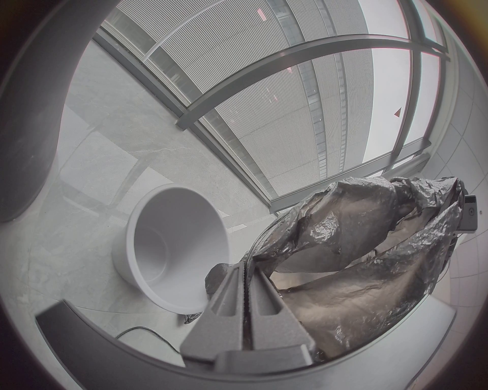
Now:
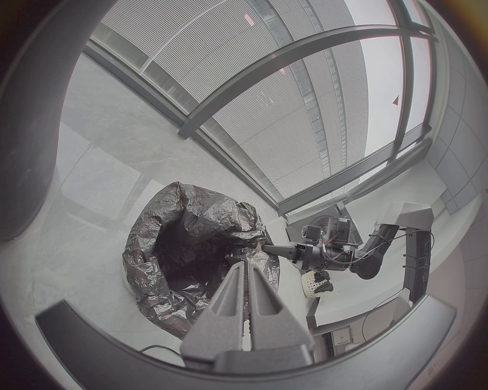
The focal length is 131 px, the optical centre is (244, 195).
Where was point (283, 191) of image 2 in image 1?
[278, 189]
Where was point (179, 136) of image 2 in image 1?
[177, 127]
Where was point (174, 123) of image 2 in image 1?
[174, 113]
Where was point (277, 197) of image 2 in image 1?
[271, 194]
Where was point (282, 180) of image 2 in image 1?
[278, 178]
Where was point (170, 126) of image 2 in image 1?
[169, 116]
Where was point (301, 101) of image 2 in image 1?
[304, 101]
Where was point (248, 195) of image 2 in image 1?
[240, 190]
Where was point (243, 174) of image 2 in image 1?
[239, 168]
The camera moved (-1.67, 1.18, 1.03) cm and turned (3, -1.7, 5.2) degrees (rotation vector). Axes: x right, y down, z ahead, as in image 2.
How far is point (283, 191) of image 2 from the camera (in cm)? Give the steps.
Match in image 1: (278, 189)
Lens distortion: small
Corrected for the turn = (278, 189) rotated by (-3, 1.7, -5.2) degrees = (282, 193)
Parallax in y = 193 - 191 = 2 px, too small to triangulate
Estimated depth: about 141.0 cm
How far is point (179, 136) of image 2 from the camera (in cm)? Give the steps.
Match in image 1: (177, 127)
Lens distortion: too large to triangulate
Estimated depth: about 60.2 cm
